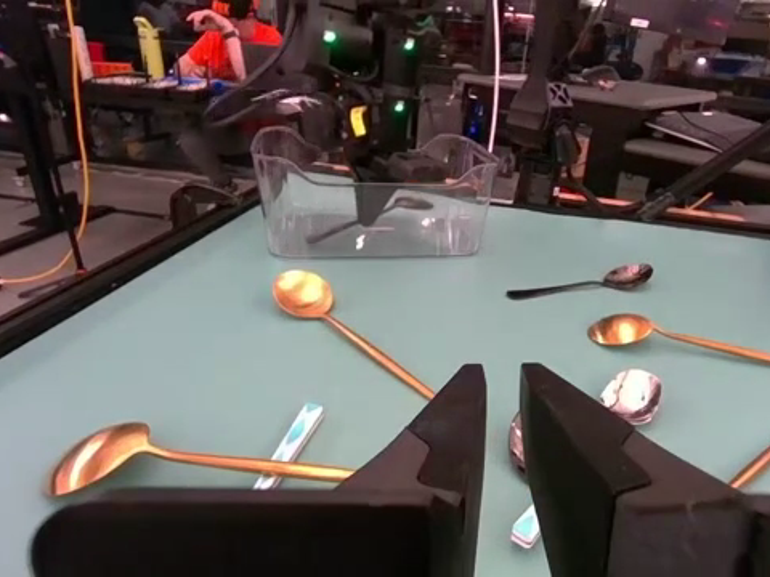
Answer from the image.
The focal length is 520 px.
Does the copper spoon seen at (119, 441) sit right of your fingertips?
nope
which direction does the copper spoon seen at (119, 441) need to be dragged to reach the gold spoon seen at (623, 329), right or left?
right
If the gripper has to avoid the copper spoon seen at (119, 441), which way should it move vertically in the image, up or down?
up
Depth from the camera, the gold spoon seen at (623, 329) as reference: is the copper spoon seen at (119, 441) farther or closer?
closer
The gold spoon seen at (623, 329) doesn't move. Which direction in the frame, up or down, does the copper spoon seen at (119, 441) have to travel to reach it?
up
